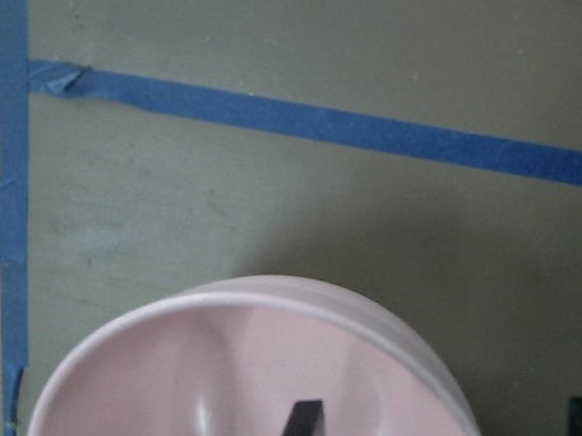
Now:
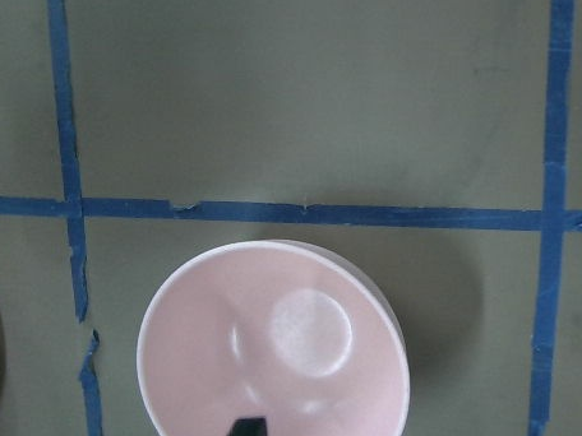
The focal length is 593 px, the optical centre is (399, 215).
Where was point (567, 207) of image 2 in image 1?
[31, 53]
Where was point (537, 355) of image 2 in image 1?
[6, 271]
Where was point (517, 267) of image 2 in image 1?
out of view
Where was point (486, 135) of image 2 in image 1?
out of view
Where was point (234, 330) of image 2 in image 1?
out of view
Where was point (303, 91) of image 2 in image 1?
out of view
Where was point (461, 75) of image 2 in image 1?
out of view
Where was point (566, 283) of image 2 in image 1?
[36, 171]
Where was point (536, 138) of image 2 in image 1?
out of view
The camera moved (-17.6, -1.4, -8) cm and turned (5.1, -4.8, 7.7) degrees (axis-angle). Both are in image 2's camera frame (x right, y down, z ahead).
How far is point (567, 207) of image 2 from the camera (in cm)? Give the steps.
In image 1: (31, 53)
Lens distortion: small
Corrected for the turn = (31, 53) rotated by (-5.1, 4.8, -7.7) degrees = (88, 159)
Shift in x = 88 - 567 = -479 px
Pixels from centre = 88 - 399 = -311 px
Depth = (focal length * move right - pixels from centre * move ahead) / shift = (593 * (-17.6) - (-311) * (-8)) / (-479) = (-10436.8 - 2488) / (-479) = -12924.8 / (-479) = 27.0 cm
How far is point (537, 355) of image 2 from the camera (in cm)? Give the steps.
In image 1: (6, 271)
Lens distortion: small
Corrected for the turn = (6, 271) rotated by (-5.1, 4.8, -7.7) degrees = (82, 368)
Shift in x = 82 - 537 = -455 px
Pixels from centre = 82 - 399 = -317 px
Depth = (focal length * move right - pixels from centre * move ahead) / shift = (593 * (-17.6) - (-317) * (-8)) / (-455) = (-10436.8 - 2536) / (-455) = -12972.8 / (-455) = 28.5 cm
